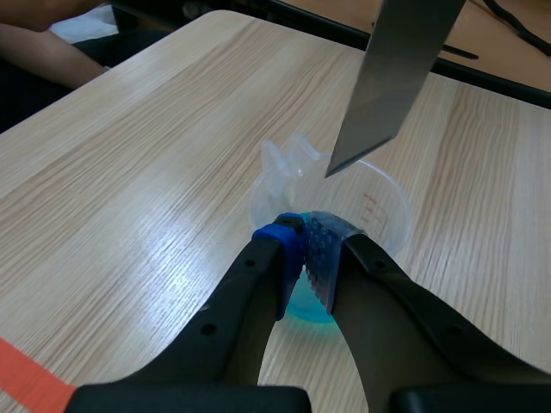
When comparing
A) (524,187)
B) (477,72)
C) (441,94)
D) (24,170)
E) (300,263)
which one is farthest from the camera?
(477,72)

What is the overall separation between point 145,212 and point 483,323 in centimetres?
28.2

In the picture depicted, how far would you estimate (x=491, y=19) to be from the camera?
610mm

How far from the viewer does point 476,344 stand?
6.3 cm

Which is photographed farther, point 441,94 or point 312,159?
point 441,94

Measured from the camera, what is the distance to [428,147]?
0.37m

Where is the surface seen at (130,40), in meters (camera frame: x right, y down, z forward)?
(-0.298, -0.351, 0.676)

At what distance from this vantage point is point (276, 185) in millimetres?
228

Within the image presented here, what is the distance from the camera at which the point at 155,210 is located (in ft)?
0.95

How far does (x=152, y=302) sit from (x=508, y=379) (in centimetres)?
22.9

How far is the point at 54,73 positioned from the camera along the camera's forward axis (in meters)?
0.59

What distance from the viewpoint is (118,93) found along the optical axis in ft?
1.27

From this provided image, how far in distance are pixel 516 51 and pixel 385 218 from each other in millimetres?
527

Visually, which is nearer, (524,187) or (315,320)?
(315,320)

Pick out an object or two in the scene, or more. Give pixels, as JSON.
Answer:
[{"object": "blue-liquid beaker", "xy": [379, 206]}]

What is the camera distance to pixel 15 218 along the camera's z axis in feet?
0.90

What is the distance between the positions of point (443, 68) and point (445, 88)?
6.9cm

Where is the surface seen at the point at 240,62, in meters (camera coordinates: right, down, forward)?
(-0.050, -0.202, 0.450)
